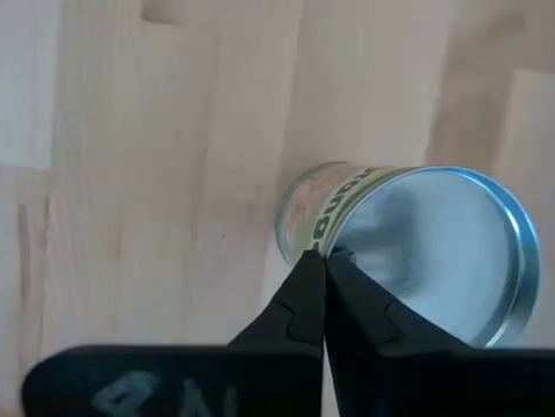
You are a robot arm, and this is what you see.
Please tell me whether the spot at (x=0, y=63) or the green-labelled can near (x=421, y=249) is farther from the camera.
the spot at (x=0, y=63)
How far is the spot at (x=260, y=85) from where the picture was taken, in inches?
9.0 inches
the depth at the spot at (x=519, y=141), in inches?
9.6 inches
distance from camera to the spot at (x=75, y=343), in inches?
9.7 inches
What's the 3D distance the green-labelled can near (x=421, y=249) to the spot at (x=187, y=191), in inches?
5.8 inches
